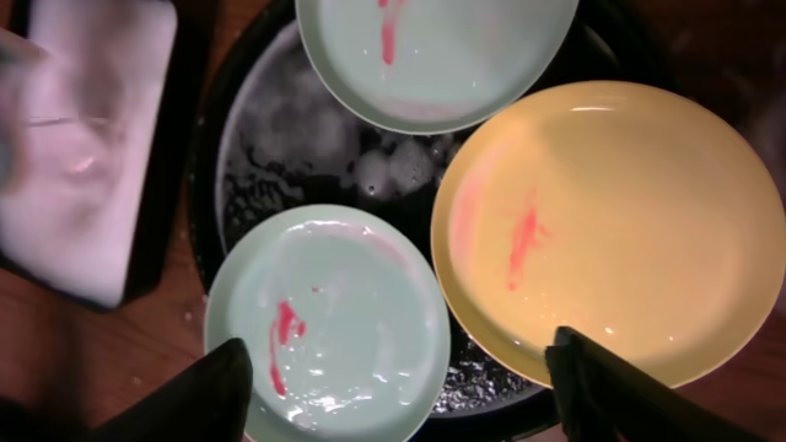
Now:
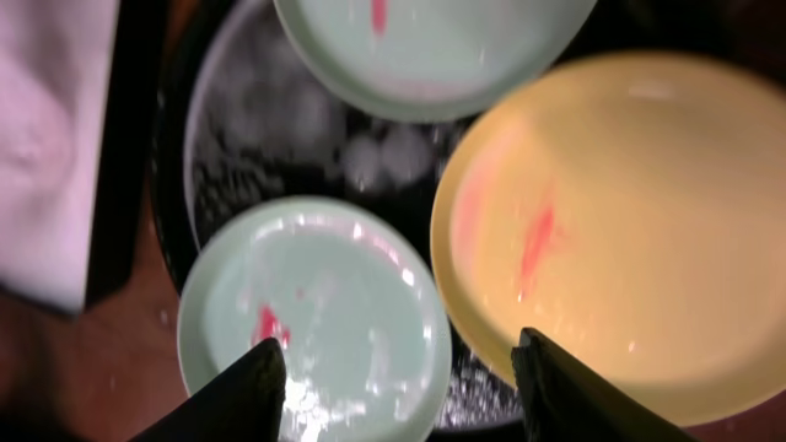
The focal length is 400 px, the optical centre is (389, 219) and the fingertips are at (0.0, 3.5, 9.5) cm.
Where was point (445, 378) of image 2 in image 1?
[444, 366]
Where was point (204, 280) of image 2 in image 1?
[230, 278]
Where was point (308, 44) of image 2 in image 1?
[328, 73]
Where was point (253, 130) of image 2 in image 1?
[279, 147]
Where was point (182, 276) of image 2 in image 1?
[210, 277]
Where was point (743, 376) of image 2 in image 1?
[702, 349]
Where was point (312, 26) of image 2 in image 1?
[332, 58]
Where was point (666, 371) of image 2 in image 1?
[640, 349]
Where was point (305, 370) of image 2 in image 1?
[317, 360]
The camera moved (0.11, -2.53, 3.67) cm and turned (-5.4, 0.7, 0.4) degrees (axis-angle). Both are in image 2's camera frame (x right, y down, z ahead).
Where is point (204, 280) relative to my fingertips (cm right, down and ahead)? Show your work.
In image 1: (230, 278)
Lens distortion: small
Corrected for the turn = (230, 278) rotated by (5.4, -0.7, -0.4) degrees = (226, 241)
Parallax in y = 241 - 280 = -39 px
Pixels from centre = 241 - 219 = 22 px
Depth = (focal length * move down - pixels from centre * move ahead) / parallax = (400 * (-2.53) - 22 * 3.67) / (-39) = (-1012 - 80.74) / (-39) = -1092.74 / (-39) = 28.0 cm
Right of the camera = (x - centre x) * depth / focal length = (204 - 389) * 28.0 / 400 = -12.9 cm
Down from the camera = (y - centre y) * depth / focal length = (280 - 219) * 28.0 / 400 = 4.3 cm
Offset = (right, down, depth) - fingertips = (-12.9, 4.3, 28.0) - (0.0, 3.5, 9.5) = (-12.9, 0.8, 18.5) cm
Between the fingers? no
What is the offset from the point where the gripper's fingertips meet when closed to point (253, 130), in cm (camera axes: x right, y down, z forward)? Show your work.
In image 1: (279, 147)
Lens distortion: small
Corrected for the turn = (279, 147) rotated by (5.4, -0.7, -0.4) degrees = (271, 108)
Parallax in y = 108 - 130 = -22 px
Pixels from centre = 108 - 219 = -111 px
Depth = (focal length * move down - pixels from centre * move ahead) / parallax = (400 * (-2.53) - (-111) * 3.67) / (-22) = (-1012 - (-407.37)) / (-22) = -604.63 / (-22) = 27.5 cm
Right of the camera = (x - centre x) * depth / focal length = (253 - 389) * 27.5 / 400 = -9.3 cm
Down from the camera = (y - centre y) * depth / focal length = (130 - 219) * 27.5 / 400 = -6.1 cm
Offset = (right, down, depth) - fingertips = (-9.3, -6.1, 27.5) - (0.0, 3.5, 9.5) = (-9.3, -9.6, 18.0) cm
Between the fingers? no
